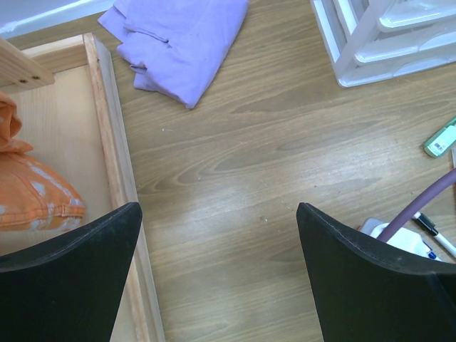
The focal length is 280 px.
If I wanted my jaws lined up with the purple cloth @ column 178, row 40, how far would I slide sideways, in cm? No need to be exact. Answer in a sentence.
It comes to 7cm left.
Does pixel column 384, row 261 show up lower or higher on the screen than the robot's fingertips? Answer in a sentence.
Pixel column 384, row 261 is lower in the image.
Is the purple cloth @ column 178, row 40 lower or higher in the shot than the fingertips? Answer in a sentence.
In the shot, the purple cloth @ column 178, row 40 appears higher than the fingertips.
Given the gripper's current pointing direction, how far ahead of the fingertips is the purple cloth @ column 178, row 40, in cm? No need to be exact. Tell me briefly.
The purple cloth @ column 178, row 40: 32cm.
